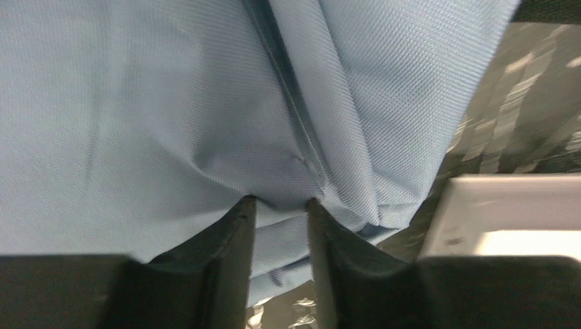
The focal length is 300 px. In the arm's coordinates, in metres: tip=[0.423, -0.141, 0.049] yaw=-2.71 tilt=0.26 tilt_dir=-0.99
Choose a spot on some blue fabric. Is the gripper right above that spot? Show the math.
Blue fabric: at (171, 103)
Where the gripper would land: (280, 201)
Gap right in the picture ≈ -0.049 m
Gap up in the picture ≈ 0.049 m
Picture right, in the arm's axes = (cos(yaw), sin(yaw)) = (cos(-2.71), sin(-2.71)) = (-0.908, -0.418)
Picture up, in the arm's axes = (-sin(yaw), cos(yaw)) = (0.418, -0.908)
Move = gap right × picture right + gap up × picture up = -0.049 × (-0.908, -0.418) + 0.049 × (0.418, -0.908) = (0.065, -0.024) m
New position = tip + move = (0.423, -0.141) + (0.065, -0.024) = (0.488, -0.165) m
Distance to move = √(0.065² + (-0.024)²) = 0.069 m
Lined up (within 0.02 m)? 0.069 ≥ 0.02, so no
